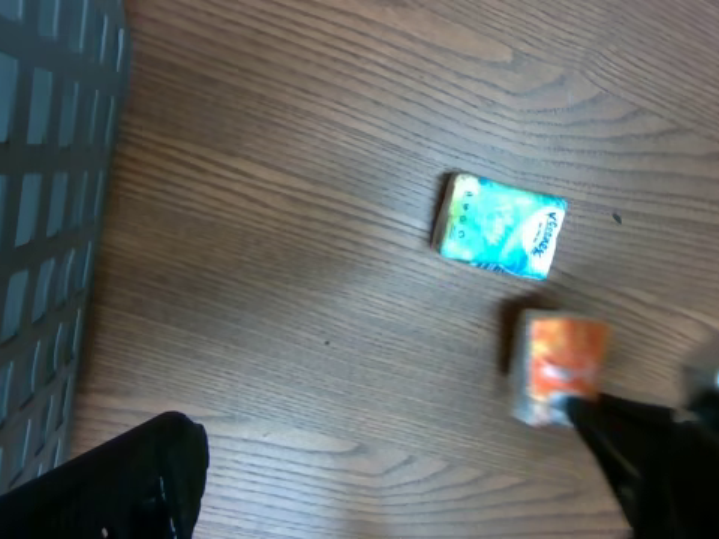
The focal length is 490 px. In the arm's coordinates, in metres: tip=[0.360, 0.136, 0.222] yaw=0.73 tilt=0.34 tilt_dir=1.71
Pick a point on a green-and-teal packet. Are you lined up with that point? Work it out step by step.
Green-and-teal packet: at (498, 222)
Where the gripper would land: (362, 263)
Error right in the picture ≈ 0.081 m
Error up in the picture ≈ 0.028 m
Picture right, in the arm's axes = (cos(yaw), sin(yaw)) = (cos(0.73), sin(0.73)) = (0.745, 0.667)
Picture up, in the arm's axes = (-sin(yaw), cos(yaw)) = (-0.667, 0.745)
Move = error right × picture right + error up × picture up = 0.081 × (0.745, 0.667) + 0.028 × (-0.667, 0.745) = (0.042, 0.075) m
New position = tip + move = (0.360, 0.136) + (0.042, 0.075) = (0.402, 0.211) m
Length of the move = √(0.042² + 0.075²) = 0.086 m
Lined up (within 0.02 m)? 0.086 ≥ 0.02, so no
